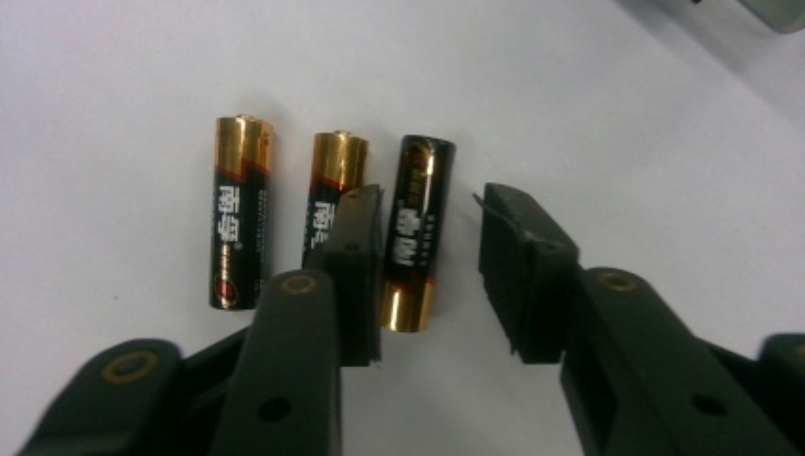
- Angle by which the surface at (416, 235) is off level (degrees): 4 deg
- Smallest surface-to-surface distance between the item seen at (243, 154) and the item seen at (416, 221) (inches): 1.2 in
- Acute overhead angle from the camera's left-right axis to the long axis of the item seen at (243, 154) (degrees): 87 deg
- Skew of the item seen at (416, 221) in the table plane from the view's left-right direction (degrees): 82 deg
